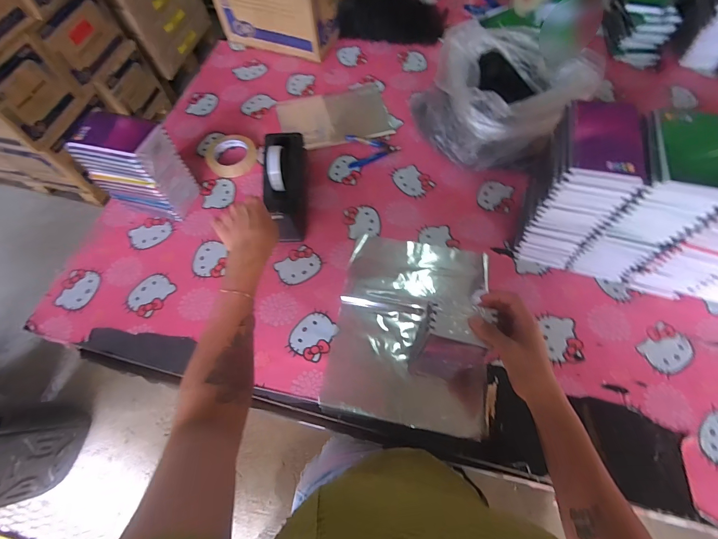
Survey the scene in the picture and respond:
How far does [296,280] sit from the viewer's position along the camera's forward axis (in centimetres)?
64.6

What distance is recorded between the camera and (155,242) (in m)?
0.698

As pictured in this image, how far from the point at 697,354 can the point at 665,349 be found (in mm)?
49

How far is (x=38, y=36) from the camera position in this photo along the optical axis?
1.476 m

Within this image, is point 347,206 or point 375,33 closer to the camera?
point 347,206

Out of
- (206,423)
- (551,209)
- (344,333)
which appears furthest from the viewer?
(344,333)

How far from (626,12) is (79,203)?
2766 mm

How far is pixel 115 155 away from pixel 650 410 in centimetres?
95.0

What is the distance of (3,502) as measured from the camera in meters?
1.109

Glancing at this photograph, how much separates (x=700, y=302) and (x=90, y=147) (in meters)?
1.073

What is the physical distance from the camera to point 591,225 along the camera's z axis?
0.518 m

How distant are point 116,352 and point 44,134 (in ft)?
5.230

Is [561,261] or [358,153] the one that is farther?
[358,153]

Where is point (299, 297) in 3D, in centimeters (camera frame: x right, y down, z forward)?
(-10.8, 5.1, 62.9)

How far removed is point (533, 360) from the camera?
41.2cm

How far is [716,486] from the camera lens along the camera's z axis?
48.5 centimetres

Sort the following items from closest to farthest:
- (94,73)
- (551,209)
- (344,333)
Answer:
(551,209) → (344,333) → (94,73)

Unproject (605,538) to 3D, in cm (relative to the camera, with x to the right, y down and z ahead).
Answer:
(24.8, 27.0, 34.4)

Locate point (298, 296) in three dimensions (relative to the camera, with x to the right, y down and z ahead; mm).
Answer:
(-110, 49, 631)

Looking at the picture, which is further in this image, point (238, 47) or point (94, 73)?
point (94, 73)

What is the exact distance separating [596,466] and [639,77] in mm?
981

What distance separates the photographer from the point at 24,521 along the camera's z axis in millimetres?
1171

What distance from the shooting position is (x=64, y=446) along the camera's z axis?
1.265 m
